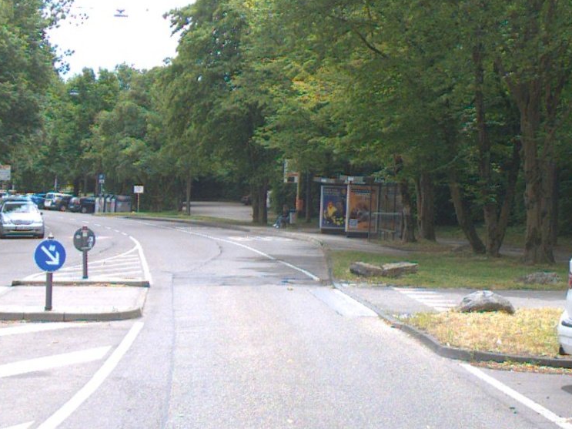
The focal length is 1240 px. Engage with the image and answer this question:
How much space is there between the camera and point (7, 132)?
55846 millimetres

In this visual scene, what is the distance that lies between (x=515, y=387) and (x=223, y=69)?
60.1 meters

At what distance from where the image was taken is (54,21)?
61.7 meters

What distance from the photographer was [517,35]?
26870 millimetres

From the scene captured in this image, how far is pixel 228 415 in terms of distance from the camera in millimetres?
9029

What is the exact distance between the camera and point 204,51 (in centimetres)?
7625

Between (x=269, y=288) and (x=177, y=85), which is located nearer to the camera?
(x=269, y=288)

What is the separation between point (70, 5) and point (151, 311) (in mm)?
47600

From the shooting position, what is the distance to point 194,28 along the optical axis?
72953 mm

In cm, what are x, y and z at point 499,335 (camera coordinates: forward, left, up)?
(1330, -228, -123)

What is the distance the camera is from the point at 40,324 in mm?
15471

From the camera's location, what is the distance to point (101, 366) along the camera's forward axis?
11618mm

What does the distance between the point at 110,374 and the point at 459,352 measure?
3764 millimetres

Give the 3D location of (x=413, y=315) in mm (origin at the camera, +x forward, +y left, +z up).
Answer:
(17578, -1812, -1356)

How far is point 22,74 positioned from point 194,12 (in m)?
18.4

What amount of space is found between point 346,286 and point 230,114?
1866 inches

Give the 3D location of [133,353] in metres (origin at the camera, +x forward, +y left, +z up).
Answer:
(12.80, 1.56, -1.36)

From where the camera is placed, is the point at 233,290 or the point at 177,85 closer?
the point at 233,290

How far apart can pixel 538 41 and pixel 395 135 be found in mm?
6525

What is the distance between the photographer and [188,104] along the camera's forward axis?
3005 inches
